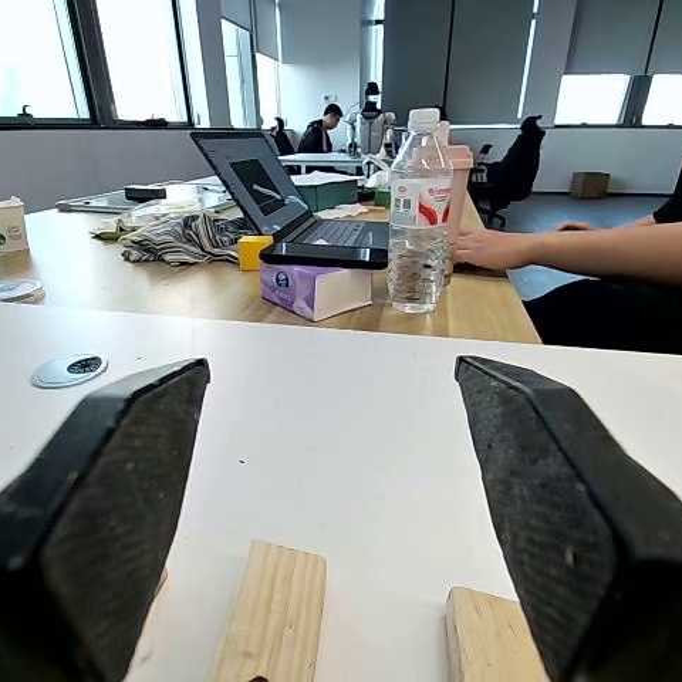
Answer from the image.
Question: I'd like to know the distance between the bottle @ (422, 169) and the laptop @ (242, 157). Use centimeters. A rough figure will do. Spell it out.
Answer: fifty-one centimetres

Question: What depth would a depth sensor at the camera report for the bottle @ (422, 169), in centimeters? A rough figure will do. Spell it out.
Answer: forty-seven centimetres

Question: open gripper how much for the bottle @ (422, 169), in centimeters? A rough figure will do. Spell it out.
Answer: six centimetres

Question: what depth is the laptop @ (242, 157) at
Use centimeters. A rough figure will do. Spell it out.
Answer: eighty-six centimetres

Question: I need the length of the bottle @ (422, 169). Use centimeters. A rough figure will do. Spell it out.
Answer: twenty-two centimetres

